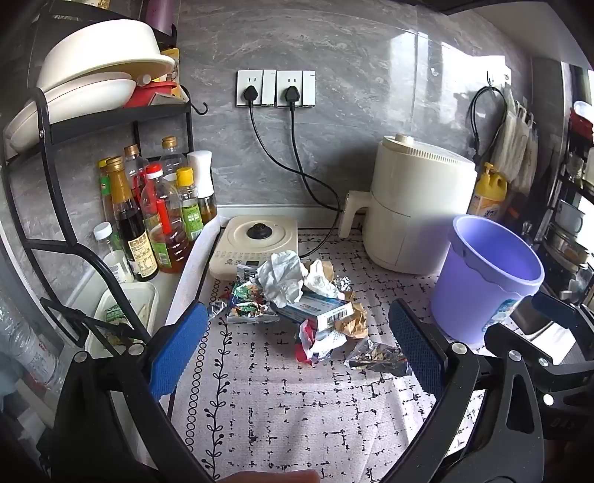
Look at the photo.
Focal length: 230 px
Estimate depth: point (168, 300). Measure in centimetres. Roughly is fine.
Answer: 36
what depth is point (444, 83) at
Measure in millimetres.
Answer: 413
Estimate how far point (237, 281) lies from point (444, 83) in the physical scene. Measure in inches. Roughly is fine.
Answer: 27
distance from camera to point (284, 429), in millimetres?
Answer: 200
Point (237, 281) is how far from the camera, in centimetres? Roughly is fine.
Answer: 33
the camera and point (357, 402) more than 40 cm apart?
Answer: no
